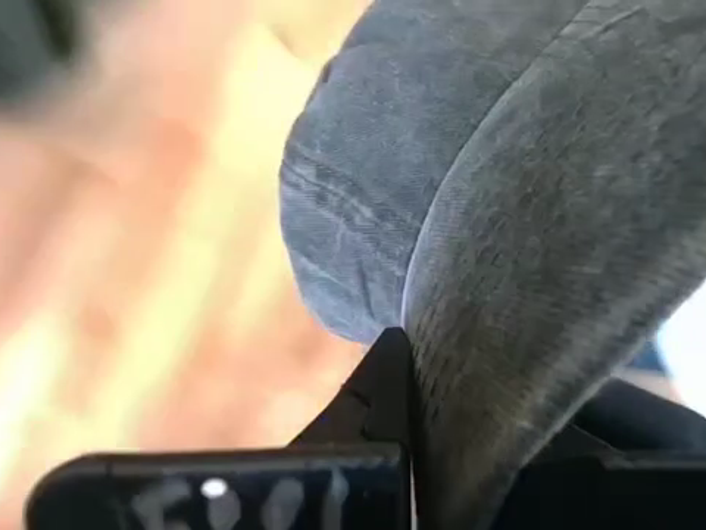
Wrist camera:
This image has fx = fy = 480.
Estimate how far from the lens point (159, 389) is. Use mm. 389
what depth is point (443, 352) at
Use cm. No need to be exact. 8
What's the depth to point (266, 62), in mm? 382
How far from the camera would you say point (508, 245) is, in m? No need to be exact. 0.08
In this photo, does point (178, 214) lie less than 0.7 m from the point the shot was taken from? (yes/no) yes
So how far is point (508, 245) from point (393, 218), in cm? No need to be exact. 5
